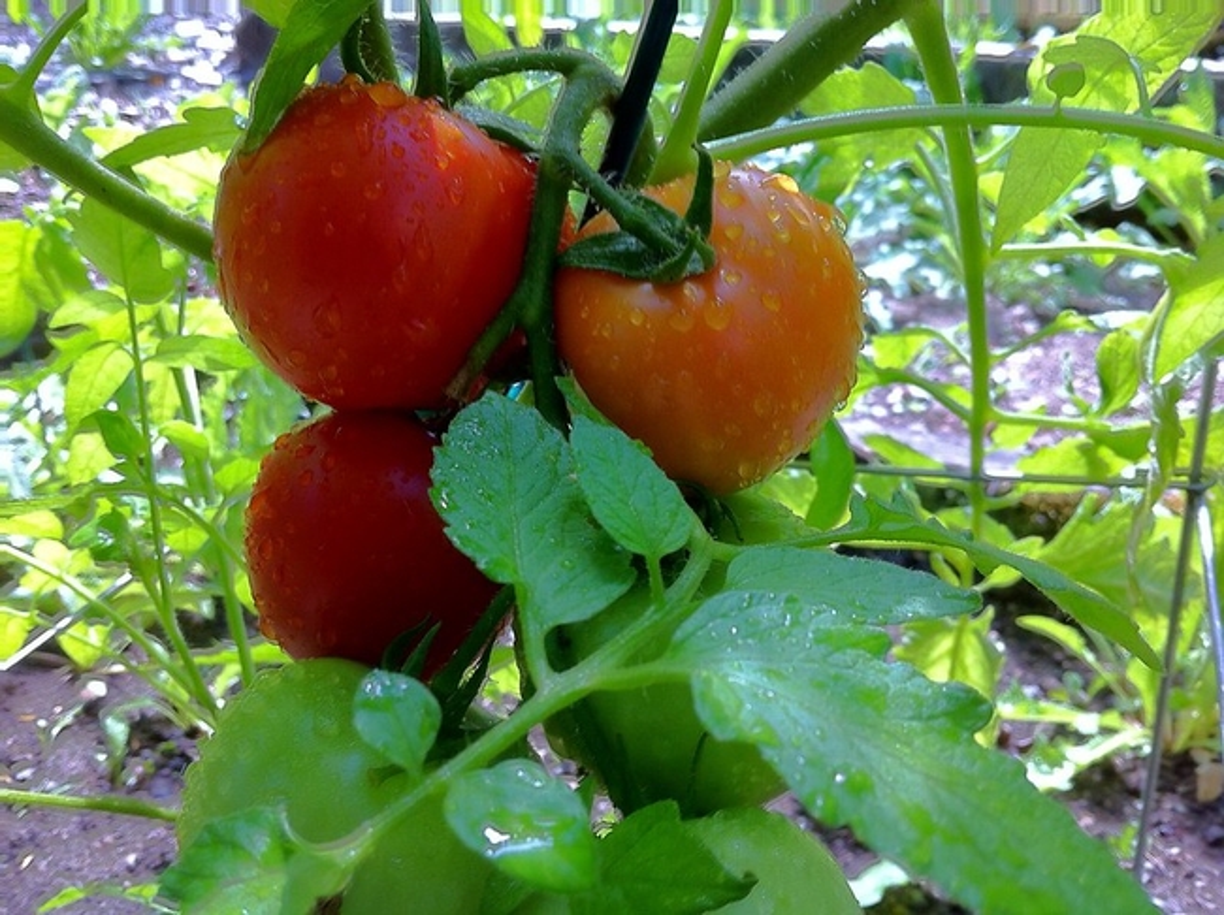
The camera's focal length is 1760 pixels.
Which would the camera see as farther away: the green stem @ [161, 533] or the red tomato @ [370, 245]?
the green stem
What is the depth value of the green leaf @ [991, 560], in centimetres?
around 36.2 centimetres
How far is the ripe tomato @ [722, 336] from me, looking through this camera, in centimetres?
around 37.0 centimetres
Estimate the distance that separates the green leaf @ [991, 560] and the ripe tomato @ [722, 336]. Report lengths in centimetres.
around 7.2 centimetres
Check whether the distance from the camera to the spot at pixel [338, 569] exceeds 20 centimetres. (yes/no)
yes
